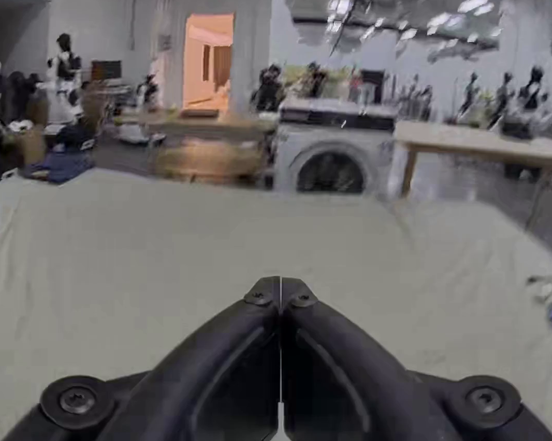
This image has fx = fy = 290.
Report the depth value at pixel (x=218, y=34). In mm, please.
Maybe 5399 mm.

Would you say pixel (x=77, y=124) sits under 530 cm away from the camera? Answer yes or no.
Yes.

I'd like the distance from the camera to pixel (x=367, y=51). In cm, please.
It's about 635.7 cm away.

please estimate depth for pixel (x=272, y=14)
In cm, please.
Approximately 507.9 cm.

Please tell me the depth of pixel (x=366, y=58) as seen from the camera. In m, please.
That's 6.429 m.

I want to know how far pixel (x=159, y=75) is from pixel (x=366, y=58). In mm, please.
Somewhere around 5114 mm.

